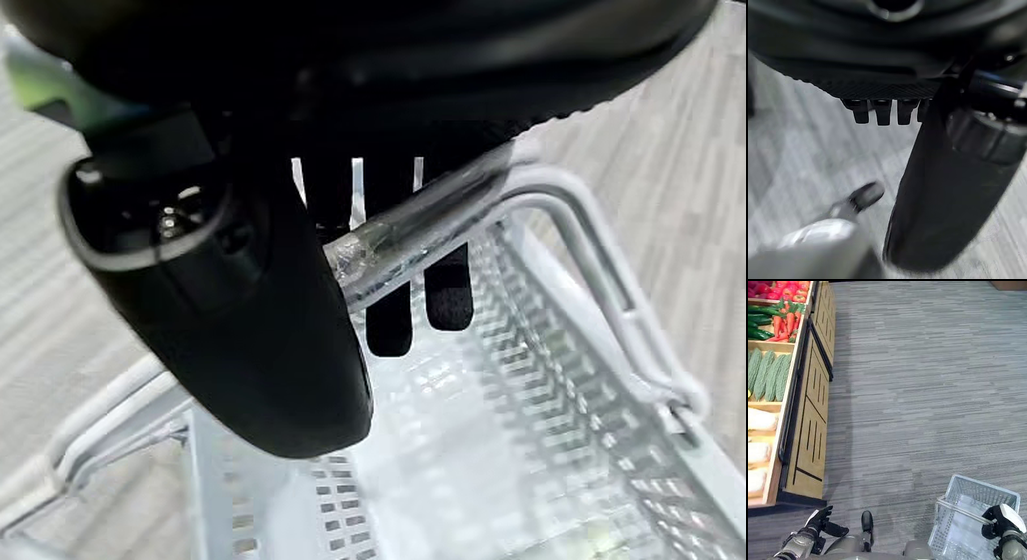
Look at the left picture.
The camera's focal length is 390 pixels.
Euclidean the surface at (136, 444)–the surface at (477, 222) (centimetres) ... 14.2
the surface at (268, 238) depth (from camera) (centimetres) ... 6.1
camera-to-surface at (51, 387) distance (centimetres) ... 75.9
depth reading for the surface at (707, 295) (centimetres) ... 80.9
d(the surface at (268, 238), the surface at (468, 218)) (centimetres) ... 6.3
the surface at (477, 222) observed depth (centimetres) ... 10.9
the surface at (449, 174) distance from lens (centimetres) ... 10.2
